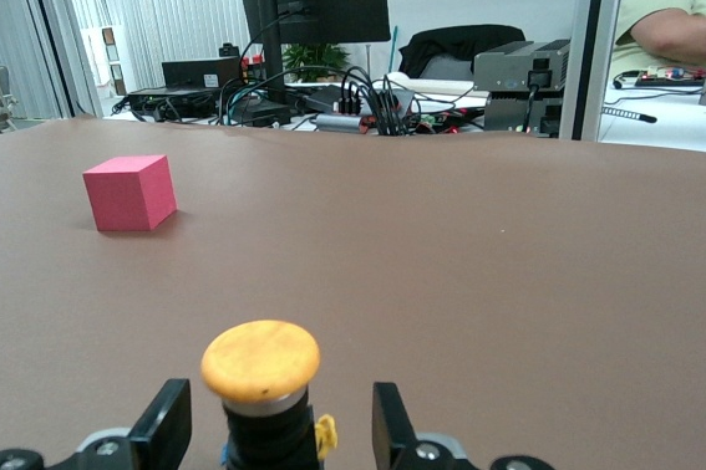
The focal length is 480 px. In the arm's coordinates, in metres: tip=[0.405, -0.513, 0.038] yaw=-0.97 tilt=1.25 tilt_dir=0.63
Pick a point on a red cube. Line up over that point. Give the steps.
Red cube: at (128, 189)
Spot straight below the gripper: (281, 421)
Gap right in the picture ≈ -0.159 m
Gap up in the picture ≈ 0.302 m
Picture right, in the arm's axes = (cos(yaw), sin(yaw)) = (cos(-0.97), sin(-0.97)) = (0.565, -0.825)
Picture up, in the arm's axes = (-sin(yaw), cos(yaw)) = (0.825, 0.565)
Move = gap right × picture right + gap up × picture up = -0.159 × (0.565, -0.825) + 0.302 × (0.825, 0.565) = (0.159, 0.302) m
New position = tip + move = (0.405, -0.513) + (0.159, 0.302) = (0.564, -0.211) m
Distance to move = √(0.159² + 0.302²) = 0.341 m
Lined up before moving (within 0.02 m)? 0.341 ≥ 0.02, so no
